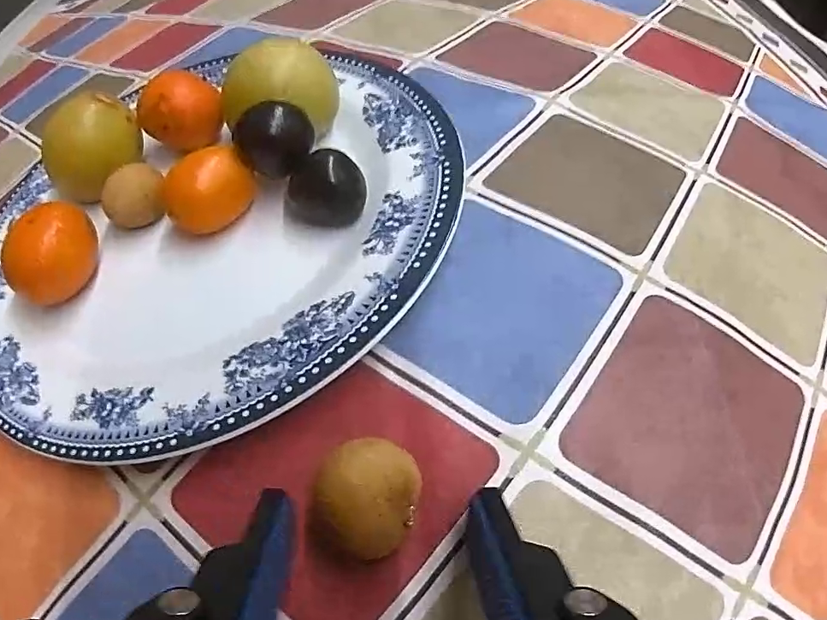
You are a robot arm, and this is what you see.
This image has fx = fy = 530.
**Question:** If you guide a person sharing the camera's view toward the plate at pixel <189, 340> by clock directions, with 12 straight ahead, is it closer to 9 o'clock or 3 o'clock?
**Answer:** 9 o'clock

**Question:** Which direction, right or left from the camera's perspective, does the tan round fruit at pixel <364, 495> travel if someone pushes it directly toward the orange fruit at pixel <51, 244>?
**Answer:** left

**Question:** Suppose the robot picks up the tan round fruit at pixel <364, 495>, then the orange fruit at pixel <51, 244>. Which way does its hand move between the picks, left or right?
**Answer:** left

